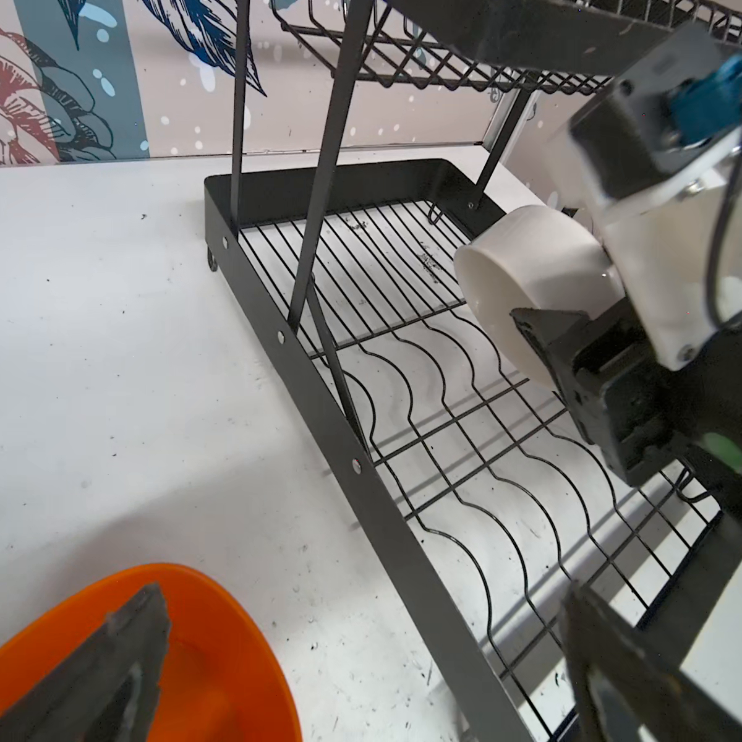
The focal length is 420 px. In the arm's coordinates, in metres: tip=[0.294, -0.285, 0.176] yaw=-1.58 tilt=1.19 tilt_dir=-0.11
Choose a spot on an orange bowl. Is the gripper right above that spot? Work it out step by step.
Orange bowl: pixel (232, 656)
Where the gripper would land: (276, 684)
Error right in the image: about -0.024 m
Error up in the image: about 0.007 m
Image right, in the arm's axes = (cos(yaw), sin(yaw)) = (cos(-1.58), sin(-1.58)) = (-0.009, -1.000)
Image up, in the arm's axes = (-sin(yaw), cos(yaw)) = (1.000, -0.009)
Move = error right * image right + error up * image up = -0.024 * (-0.009, -1.000) + 0.007 * (1.000, -0.009) = (0.007, 0.024) m
Goal = tip + move = (0.294, -0.285) + (0.007, 0.024) = (0.301, -0.261) m
Distance to move = sqrt(0.007^2 + 0.024^2) = 0.025 m
Lined up (within 0.02 m)? 0.025 >= 0.02, so no
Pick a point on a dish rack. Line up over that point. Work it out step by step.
Dish rack: pixel (318, 397)
Where the gripper would land: (276, 684)
Error right in the image: about 0.006 m
Error up in the image: about 0.139 m
Image right, in the arm's axes = (cos(yaw), sin(yaw)) = (cos(-1.58), sin(-1.58)) = (-0.009, -1.000)
Image up, in the arm's axes = (-sin(yaw), cos(yaw)) = (1.000, -0.009)
Move = error right * image right + error up * image up = 0.006 * (-0.009, -1.000) + 0.139 * (1.000, -0.009) = (0.139, -0.007) m
Goal = tip + move = (0.294, -0.285) + (0.139, -0.007) = (0.433, -0.292) m
Distance to move = sqrt(0.139^2 + (-0.007)^2) = 0.139 m
Lined up before the move (within 0.02 m)? 0.139 >= 0.02, so no
